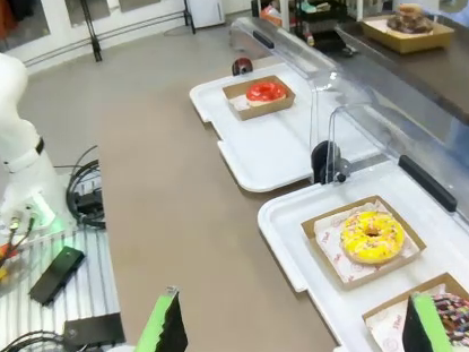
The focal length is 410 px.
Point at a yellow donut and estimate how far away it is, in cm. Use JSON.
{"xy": [372, 235], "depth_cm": 58.9}
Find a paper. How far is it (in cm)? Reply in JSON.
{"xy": [327, 229], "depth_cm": 63.0}
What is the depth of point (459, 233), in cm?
60.2
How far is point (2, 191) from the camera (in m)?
2.289
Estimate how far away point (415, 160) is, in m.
0.453
